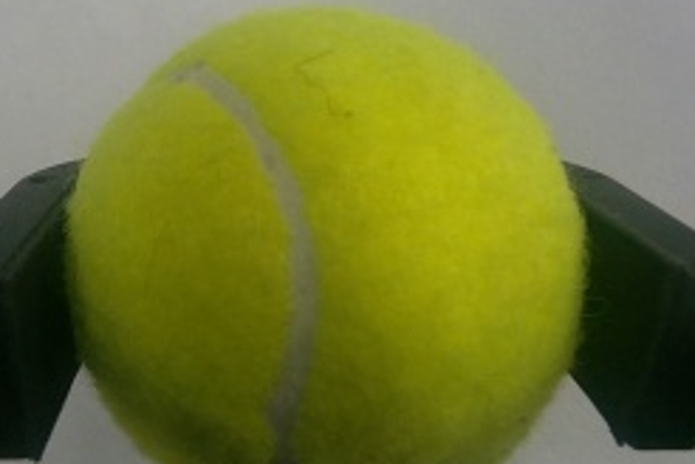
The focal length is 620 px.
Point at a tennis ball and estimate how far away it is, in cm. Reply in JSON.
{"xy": [326, 219], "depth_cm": 6.4}
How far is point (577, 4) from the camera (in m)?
0.147
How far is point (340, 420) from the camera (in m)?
0.065
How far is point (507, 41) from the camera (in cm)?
14.7
